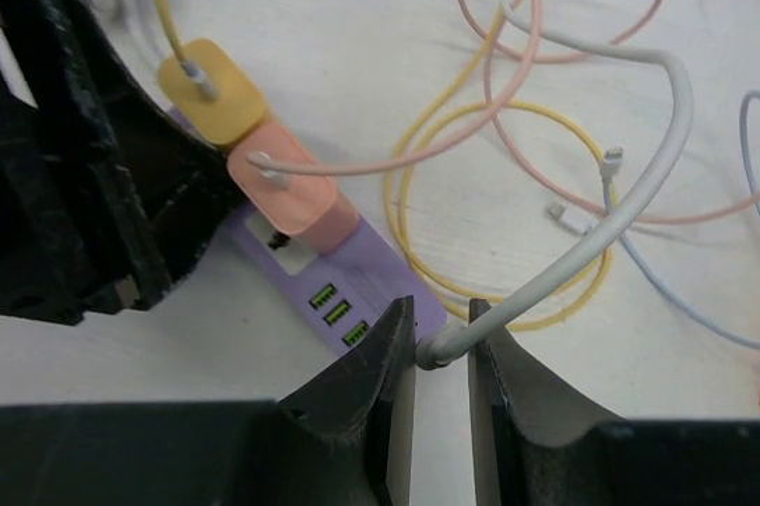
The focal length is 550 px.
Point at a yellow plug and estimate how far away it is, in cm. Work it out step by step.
Location: (222, 119)
Endpoints: (185, 117), (238, 67)
Apparent span = sqrt((238 - 185)**2 + (117 - 67)**2) = 73 px
True span ~ 2.7 cm
Depth = focal length * true span / apparent span = 550 * 2.7 / 73 = 20.3 cm
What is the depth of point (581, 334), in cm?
27.0
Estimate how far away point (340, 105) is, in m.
0.28
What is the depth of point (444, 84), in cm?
28.8
